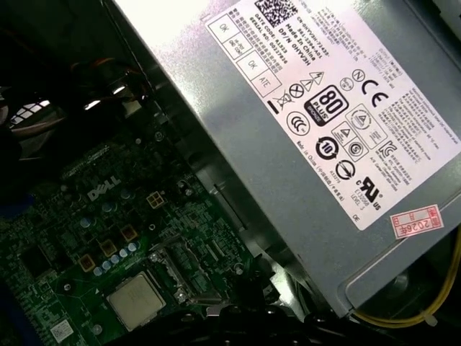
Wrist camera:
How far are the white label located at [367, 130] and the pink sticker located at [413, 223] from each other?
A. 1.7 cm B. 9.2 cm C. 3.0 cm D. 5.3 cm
C. 3.0 cm

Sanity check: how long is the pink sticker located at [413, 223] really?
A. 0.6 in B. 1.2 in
A. 0.6 in

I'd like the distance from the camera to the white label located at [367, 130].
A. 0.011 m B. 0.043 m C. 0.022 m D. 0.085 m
D. 0.085 m

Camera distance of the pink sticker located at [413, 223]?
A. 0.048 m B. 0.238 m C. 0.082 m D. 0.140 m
C. 0.082 m

